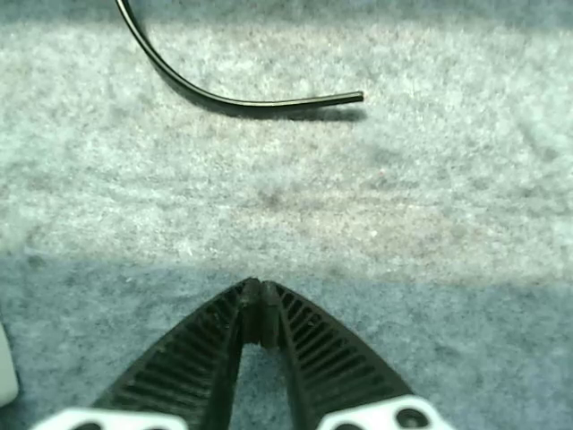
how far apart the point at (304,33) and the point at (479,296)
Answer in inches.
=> I'd say 4.4 inches.
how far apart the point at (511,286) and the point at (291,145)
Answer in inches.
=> I'd say 3.5 inches.
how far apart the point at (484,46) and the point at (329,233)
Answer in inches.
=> I'd say 3.5 inches.
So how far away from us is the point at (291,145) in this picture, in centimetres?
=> I'd say 14.6 centimetres.
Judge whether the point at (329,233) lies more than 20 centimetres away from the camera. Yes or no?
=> No.
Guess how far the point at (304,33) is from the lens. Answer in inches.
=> 6.0 inches.
